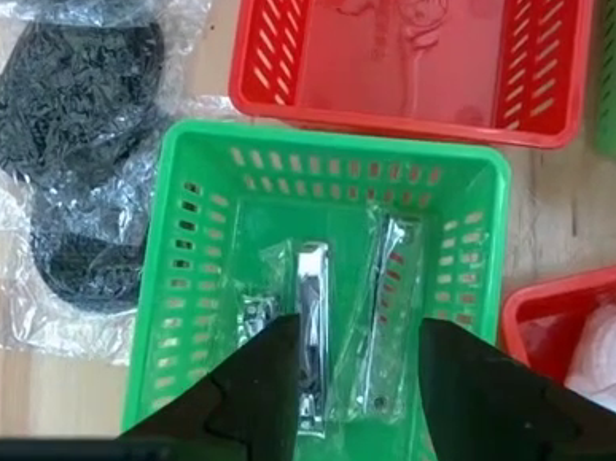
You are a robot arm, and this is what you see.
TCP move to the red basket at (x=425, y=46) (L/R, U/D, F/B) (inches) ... right by 1.5 / up by 2.3 / forward by 5.7
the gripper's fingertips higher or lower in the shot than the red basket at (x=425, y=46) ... lower
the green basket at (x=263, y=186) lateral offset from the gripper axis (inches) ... left by 1.2
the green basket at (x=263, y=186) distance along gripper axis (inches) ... 4.3
